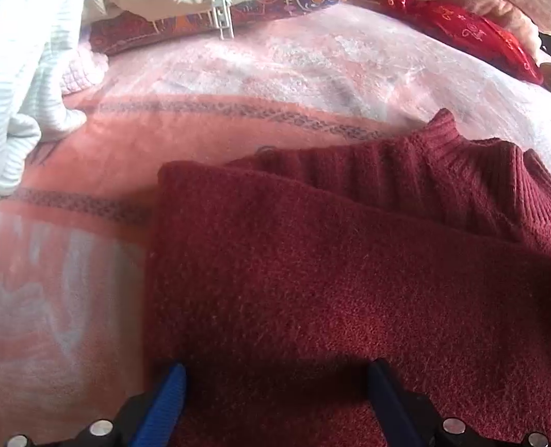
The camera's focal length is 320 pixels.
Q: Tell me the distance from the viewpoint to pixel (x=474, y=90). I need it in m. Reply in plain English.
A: Approximately 0.295 meters.
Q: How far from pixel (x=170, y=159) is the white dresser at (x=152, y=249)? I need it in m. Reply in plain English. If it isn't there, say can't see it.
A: can't see it
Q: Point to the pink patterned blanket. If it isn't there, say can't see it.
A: (x=18, y=301)
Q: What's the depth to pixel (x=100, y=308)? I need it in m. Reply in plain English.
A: I'd say 0.138 meters.
